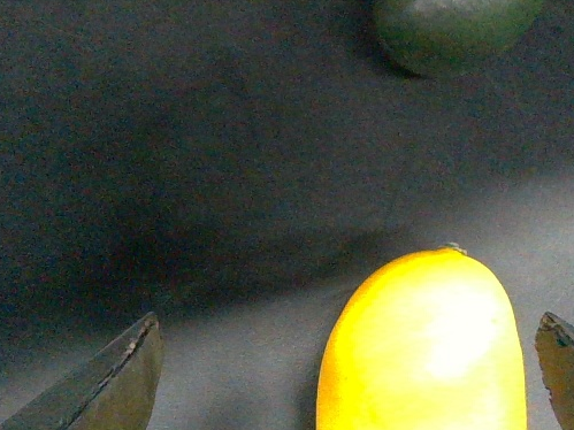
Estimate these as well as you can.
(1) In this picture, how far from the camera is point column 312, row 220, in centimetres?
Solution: 18.2
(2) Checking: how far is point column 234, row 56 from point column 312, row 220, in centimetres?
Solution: 8.1
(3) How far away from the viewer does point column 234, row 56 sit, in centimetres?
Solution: 20.2
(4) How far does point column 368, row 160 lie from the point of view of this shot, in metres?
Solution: 0.189
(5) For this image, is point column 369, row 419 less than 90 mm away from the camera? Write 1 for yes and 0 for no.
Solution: 0
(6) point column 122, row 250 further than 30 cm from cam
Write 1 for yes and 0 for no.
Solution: 0
